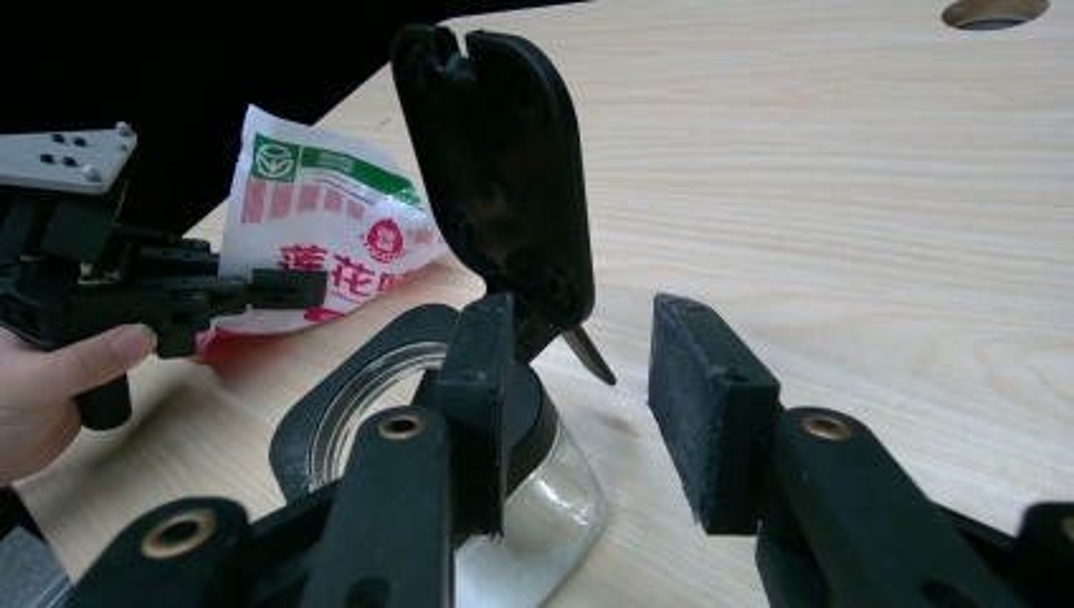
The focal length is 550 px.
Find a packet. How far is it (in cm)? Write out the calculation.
Position in the image: (330, 214)
Opposite edges: (225, 226), (424, 265)
Size in pixels = √((424 - 225)² + (265 - 226)²) = 203 px
Physical size ≈ 10.3 cm
Depth = focal length × physical size / size in pixels = 550 × 10.3 / 203 = 27.9 cm
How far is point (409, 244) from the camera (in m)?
0.31
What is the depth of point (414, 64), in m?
0.15
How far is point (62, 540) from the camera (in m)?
0.29
